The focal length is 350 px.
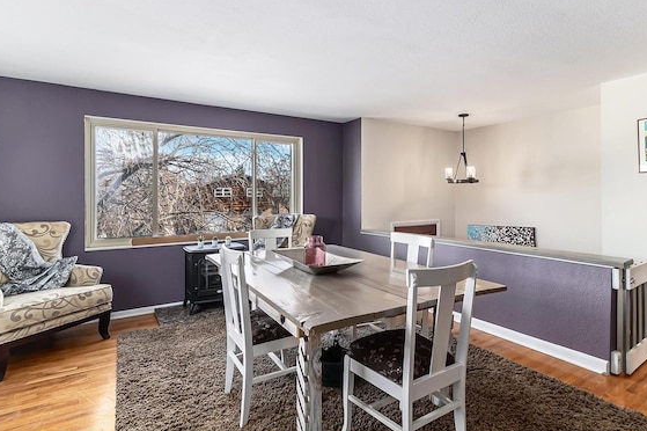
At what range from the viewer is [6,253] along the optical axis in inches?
117

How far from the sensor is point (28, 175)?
3.31 m

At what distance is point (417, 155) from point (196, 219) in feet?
10.4

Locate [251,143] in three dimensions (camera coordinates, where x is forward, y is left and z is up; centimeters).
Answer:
(446, 90, 92)

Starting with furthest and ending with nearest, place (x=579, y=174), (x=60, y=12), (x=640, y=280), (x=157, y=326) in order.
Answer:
(x=579, y=174)
(x=157, y=326)
(x=640, y=280)
(x=60, y=12)

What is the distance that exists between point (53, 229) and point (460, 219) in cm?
522

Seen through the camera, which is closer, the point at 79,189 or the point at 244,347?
the point at 244,347

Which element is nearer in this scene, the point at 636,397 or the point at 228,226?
the point at 636,397

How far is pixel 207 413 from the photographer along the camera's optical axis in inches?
81.1

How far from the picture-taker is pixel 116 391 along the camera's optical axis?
2.33m

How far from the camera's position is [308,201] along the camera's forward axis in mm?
4809

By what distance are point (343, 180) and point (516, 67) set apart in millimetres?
2675

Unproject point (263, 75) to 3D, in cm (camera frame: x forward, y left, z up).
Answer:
(308, 52, 123)

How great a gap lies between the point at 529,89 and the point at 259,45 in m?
2.64

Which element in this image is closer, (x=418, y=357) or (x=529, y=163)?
(x=418, y=357)

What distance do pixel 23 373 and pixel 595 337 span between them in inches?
161

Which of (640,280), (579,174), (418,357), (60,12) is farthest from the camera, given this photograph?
(579,174)

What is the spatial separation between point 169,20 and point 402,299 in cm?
210

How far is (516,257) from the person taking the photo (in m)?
2.92

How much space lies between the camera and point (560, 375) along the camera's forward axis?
2429 mm

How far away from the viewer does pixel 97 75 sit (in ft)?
10.3

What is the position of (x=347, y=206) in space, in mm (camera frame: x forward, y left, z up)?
(4942, -349, 127)

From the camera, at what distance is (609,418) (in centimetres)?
192
